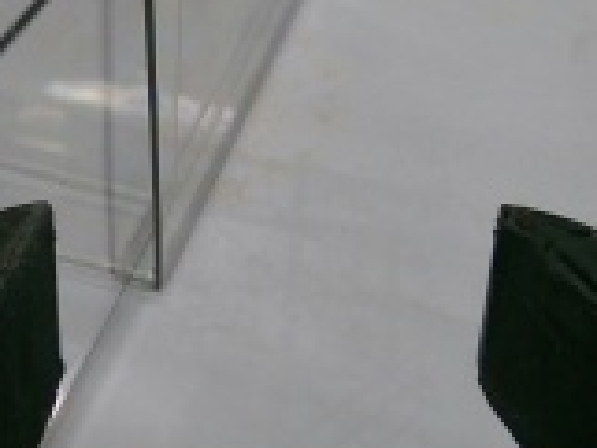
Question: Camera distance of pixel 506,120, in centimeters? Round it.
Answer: 29 cm.

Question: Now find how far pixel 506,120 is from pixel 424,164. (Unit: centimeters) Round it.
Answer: 4 cm.

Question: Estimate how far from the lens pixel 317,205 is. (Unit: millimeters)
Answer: 248 mm.

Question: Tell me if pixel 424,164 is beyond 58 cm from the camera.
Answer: No.

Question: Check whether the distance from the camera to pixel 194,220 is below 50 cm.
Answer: Yes.

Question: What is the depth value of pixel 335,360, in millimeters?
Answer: 207 mm.

